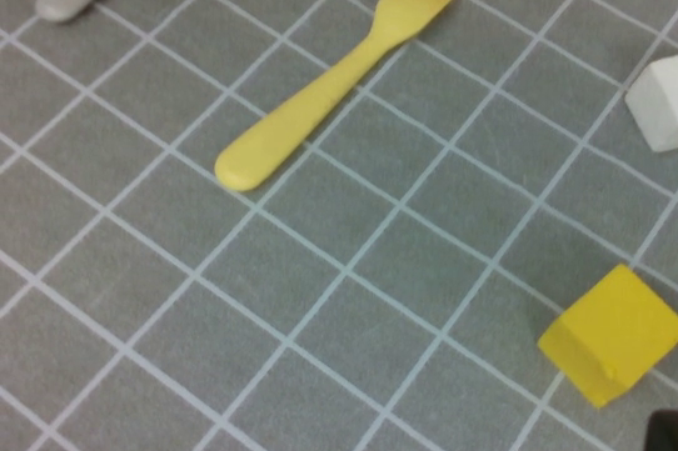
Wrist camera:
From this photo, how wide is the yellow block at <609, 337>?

5.0 centimetres

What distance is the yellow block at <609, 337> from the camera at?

30.0 centimetres

